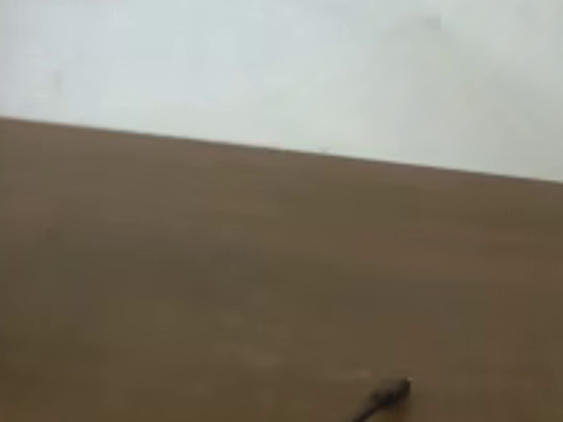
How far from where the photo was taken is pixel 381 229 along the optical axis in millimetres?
539

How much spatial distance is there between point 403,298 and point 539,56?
0.207m

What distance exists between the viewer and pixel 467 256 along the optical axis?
1.672 feet

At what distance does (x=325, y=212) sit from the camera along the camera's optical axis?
559 millimetres

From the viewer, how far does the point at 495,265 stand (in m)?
0.499

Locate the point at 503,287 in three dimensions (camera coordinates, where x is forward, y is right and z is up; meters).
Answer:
(0.476, 0.121, -0.041)

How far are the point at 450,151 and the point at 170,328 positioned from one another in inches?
10.32

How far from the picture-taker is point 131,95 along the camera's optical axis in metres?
0.671

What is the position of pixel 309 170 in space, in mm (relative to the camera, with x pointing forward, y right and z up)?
(617, 21, 26)

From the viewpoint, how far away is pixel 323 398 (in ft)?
1.291

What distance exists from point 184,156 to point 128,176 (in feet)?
0.151

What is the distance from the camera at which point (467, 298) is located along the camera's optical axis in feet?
1.535

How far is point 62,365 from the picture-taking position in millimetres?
421

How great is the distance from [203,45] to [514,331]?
0.312 m

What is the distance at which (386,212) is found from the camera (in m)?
0.559

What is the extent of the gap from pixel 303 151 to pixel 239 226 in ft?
0.400

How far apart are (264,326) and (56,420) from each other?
0.354 feet

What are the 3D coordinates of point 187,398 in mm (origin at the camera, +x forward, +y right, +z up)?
(397, -39, -82)
